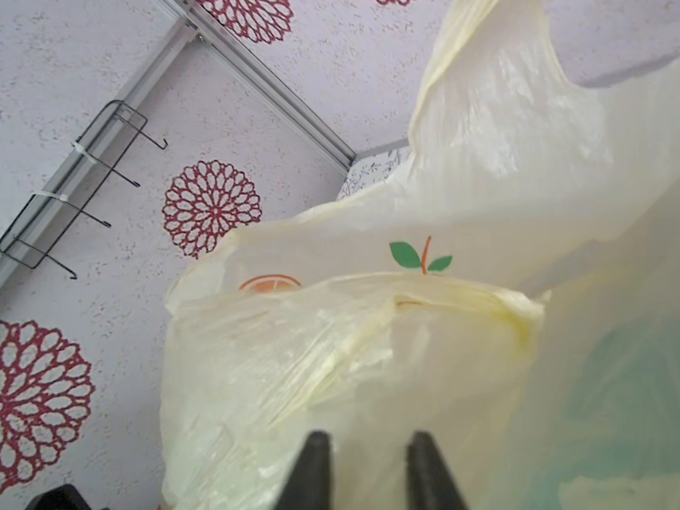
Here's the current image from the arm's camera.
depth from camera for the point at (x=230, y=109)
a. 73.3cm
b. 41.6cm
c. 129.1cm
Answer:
a.
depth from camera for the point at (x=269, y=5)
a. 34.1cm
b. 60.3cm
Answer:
b.
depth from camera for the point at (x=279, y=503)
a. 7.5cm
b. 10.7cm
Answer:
a.
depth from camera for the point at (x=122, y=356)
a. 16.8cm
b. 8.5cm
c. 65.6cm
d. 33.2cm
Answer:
c.
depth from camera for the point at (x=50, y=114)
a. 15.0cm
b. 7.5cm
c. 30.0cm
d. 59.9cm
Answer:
d.
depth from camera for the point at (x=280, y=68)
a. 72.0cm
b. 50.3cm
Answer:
a.
